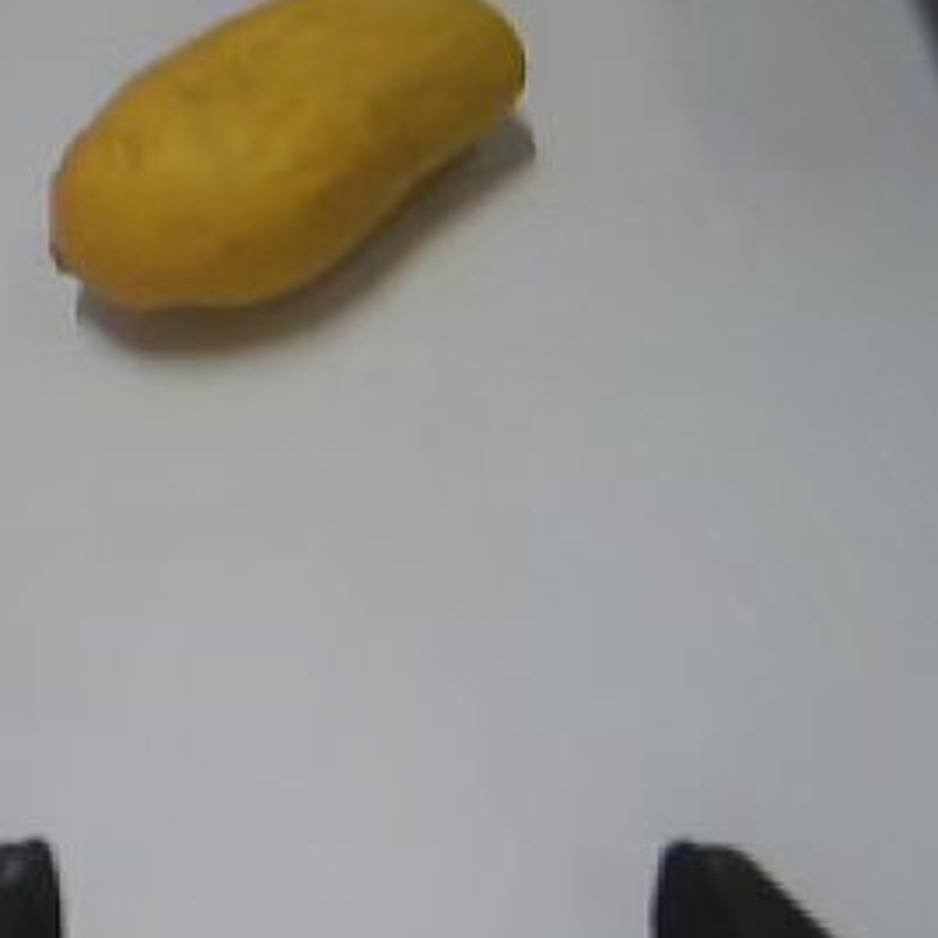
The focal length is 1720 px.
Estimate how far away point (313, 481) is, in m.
0.38
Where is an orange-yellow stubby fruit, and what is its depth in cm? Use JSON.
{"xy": [292, 134], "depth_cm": 35.7}
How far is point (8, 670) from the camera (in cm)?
35.9
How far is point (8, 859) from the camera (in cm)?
11.2
